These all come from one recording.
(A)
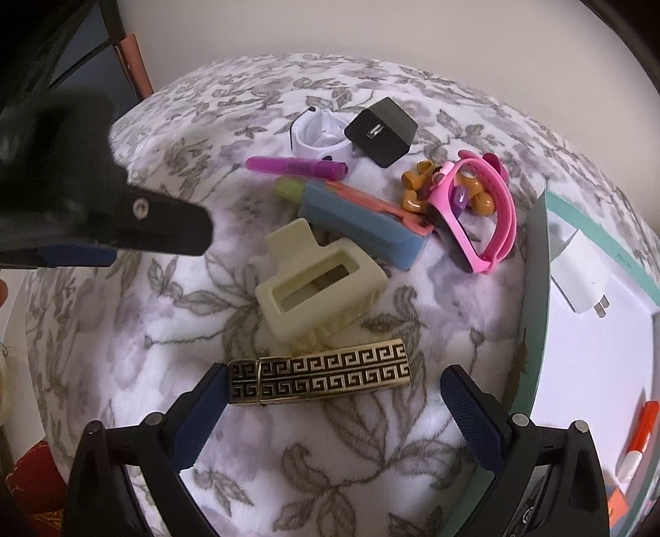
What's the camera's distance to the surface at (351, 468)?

~9.5 cm

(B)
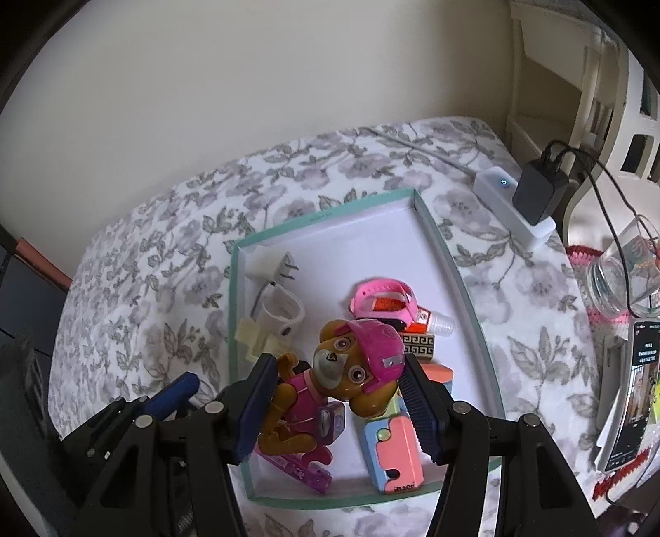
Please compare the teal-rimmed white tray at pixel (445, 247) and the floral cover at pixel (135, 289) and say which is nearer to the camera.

the teal-rimmed white tray

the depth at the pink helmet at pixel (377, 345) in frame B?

~9.5 cm

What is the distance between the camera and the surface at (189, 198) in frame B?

~44.6 cm

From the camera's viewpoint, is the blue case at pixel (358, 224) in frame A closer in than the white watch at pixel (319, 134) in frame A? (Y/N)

Y

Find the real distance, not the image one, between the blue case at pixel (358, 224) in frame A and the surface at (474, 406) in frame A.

~9.1 cm

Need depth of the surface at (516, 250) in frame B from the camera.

~23.3 cm

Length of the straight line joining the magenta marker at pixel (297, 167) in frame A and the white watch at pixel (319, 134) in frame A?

~6.7 cm

